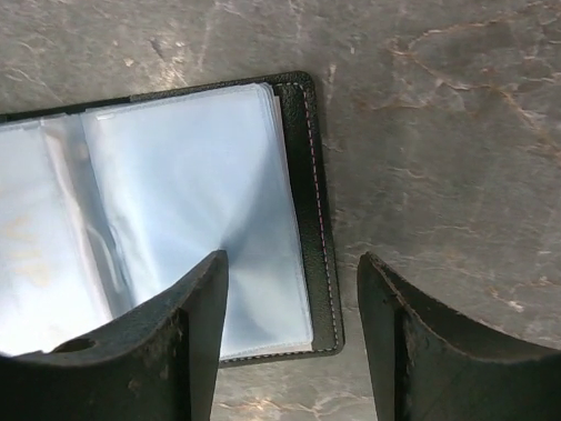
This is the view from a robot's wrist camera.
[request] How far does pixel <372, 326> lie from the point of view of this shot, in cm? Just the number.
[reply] 12.2
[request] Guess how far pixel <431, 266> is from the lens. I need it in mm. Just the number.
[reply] 156
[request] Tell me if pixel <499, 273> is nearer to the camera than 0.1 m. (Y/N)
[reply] N
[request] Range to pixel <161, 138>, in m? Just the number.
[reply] 0.142
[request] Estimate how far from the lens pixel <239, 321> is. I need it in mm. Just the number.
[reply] 160
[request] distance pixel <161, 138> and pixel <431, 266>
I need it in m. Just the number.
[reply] 0.104
